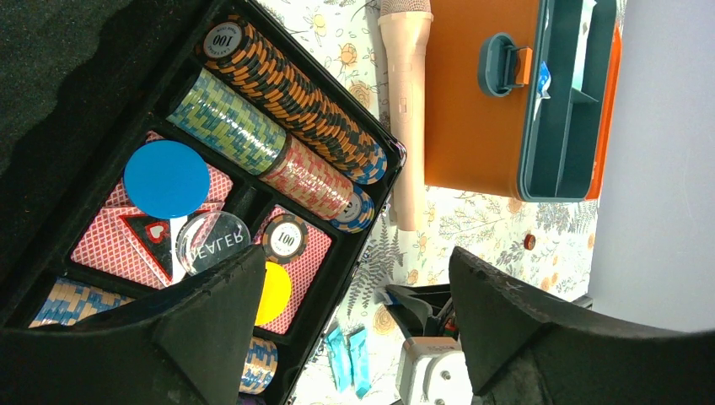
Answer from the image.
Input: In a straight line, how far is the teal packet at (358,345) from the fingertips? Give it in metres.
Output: Roughly 0.265 m.
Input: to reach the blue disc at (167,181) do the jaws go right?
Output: No.
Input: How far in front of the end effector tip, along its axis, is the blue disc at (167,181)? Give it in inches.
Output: Roughly 3.0 in.
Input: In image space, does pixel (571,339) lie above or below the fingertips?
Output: Below.
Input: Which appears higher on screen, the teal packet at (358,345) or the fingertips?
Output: The fingertips.
